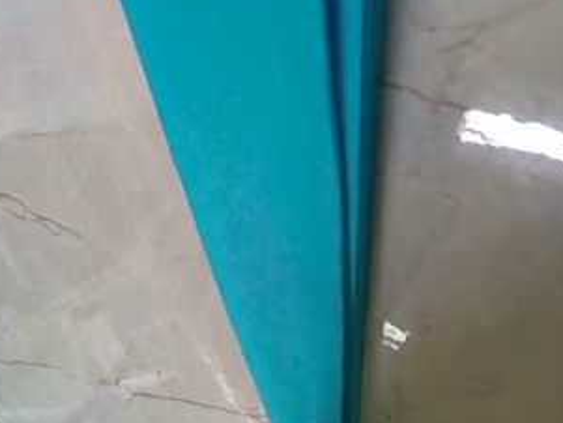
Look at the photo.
Point (298,313) or point (410,72): which one is farther away from the camera? Answer in a sentence.
=> When point (298,313) and point (410,72) are compared by camera distance, the farther is point (298,313).
Point (64,100) or point (232,88): which one is farther away from the camera? Answer in a sentence.
=> When point (64,100) and point (232,88) are compared by camera distance, the farther is point (64,100).
If I'm looking through this camera, how far away is point (298,30)? Give it in millimetres. Answer in a sentence.
=> From the lens, point (298,30) is about 65 mm away.
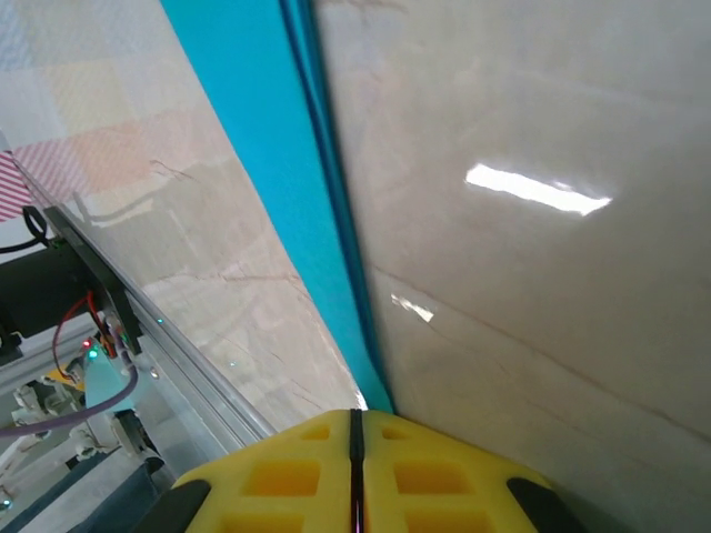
Point (94,18) or point (621,445): which one is farther away from the camera? Answer in a sentence.
=> When point (94,18) and point (621,445) are compared by camera distance, the farther is point (94,18).
Point (501,109) or point (213,49): which one is farther away from the camera? Answer in a sentence.
=> When point (501,109) and point (213,49) are compared by camera distance, the farther is point (213,49).
If I'm looking through this camera, how far away is point (97,358)? Give it in millimetres. Answer in a sentence.
=> From the lens, point (97,358) is about 405 mm away.
